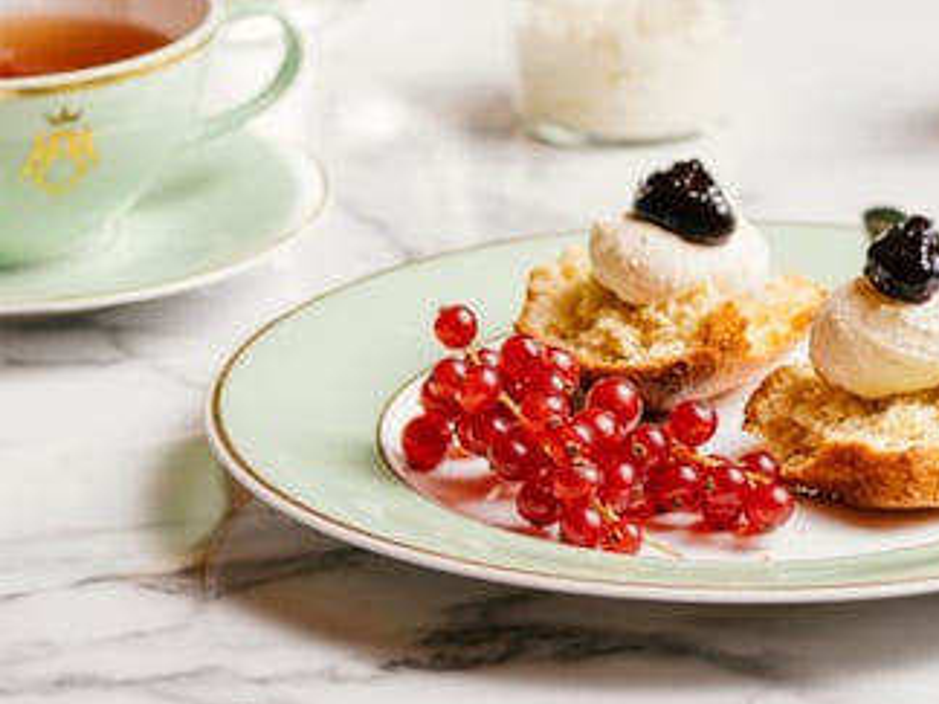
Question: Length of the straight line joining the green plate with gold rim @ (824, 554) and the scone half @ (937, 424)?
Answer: 43 mm.

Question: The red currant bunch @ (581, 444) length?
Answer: 81 mm.

